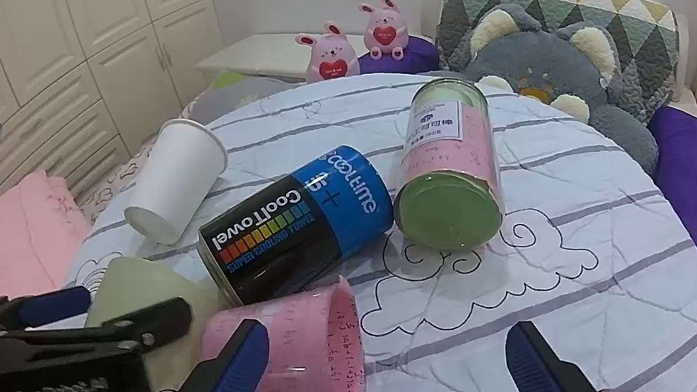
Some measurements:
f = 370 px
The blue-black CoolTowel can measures 59 millimeters across.
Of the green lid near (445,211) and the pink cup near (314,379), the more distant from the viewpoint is the green lid.
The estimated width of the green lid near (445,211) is 60 millimeters.
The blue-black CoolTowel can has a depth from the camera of 184 millimeters.
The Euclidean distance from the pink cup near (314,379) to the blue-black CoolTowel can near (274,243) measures 81 millimeters.
